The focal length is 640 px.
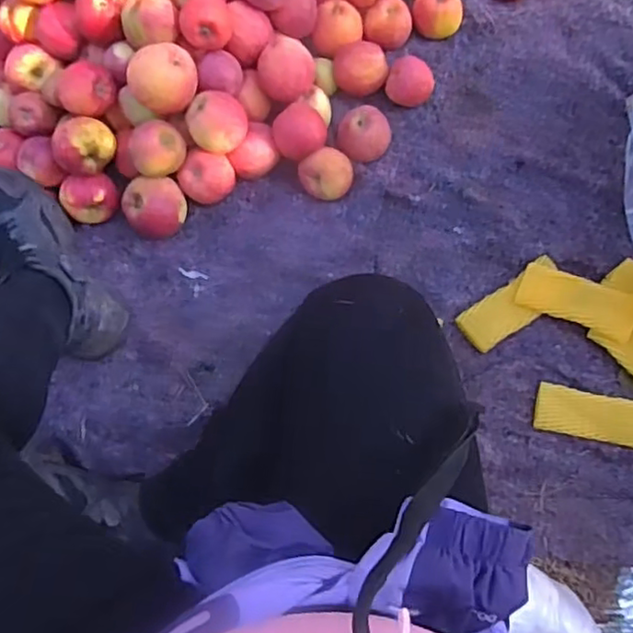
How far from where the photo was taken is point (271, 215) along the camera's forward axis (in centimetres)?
95.4

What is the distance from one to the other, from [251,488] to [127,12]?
64.6cm

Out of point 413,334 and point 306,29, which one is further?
point 306,29

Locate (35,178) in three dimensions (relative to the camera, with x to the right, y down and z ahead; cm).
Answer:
(-39.3, -19.3, 91.0)

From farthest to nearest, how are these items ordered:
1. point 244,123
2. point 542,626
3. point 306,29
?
point 306,29 → point 244,123 → point 542,626

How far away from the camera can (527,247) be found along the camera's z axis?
89.4 cm

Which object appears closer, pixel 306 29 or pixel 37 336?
pixel 37 336

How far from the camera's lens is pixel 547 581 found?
680 millimetres

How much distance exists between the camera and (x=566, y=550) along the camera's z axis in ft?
2.60

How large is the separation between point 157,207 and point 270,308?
21.1 cm

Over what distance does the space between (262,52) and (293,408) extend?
513mm

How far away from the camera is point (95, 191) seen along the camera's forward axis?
0.92m

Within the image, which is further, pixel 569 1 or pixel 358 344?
pixel 569 1

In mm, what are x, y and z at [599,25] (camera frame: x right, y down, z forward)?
(443, -456, 989)

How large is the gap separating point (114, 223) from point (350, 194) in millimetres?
353

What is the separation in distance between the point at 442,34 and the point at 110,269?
620 mm

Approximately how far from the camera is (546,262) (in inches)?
34.10

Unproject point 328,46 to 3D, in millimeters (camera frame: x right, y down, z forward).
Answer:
(19, -419, 991)

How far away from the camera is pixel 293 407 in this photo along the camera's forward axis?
0.71m

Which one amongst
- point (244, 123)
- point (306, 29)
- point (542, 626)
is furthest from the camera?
point (306, 29)

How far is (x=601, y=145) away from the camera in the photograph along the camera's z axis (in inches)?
36.84

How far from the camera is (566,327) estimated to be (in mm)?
865

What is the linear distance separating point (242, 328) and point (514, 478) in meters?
0.42
